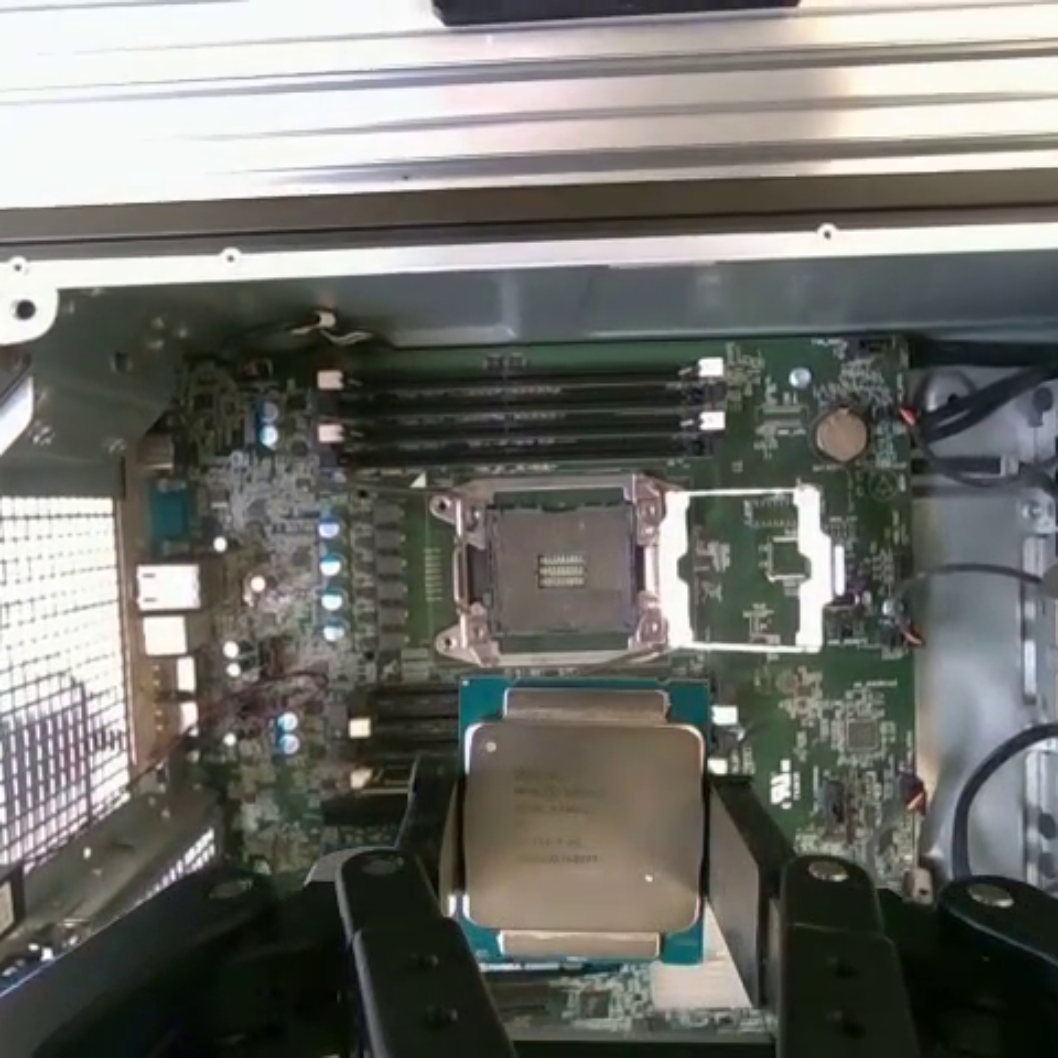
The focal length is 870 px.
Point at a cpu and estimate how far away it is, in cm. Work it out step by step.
Position in the image: (578, 825)
Endpoints: (572, 962), (580, 682)
Apparent size = √((580 − 572)² + (962 − 682)²) = 280 px
Real size ≈ 5.1 cm
Distance = focal length × real size ÷ apparent size = 870 × 5.1 ÷ 280 = 15.8 cm
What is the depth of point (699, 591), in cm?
35.4
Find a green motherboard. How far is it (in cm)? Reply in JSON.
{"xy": [250, 574], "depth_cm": 34.9}
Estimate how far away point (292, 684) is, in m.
0.35
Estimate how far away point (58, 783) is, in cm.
26.8
